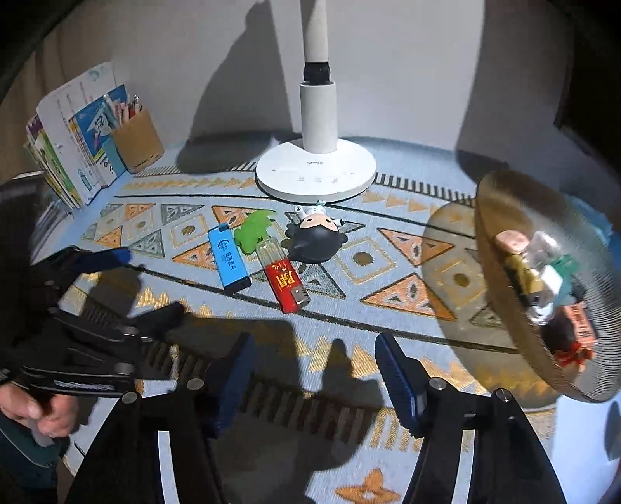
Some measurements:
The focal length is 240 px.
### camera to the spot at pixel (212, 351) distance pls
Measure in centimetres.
~17.1 cm

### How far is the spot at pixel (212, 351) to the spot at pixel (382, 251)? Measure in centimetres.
~17.3 cm

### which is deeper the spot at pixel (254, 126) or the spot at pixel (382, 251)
the spot at pixel (254, 126)

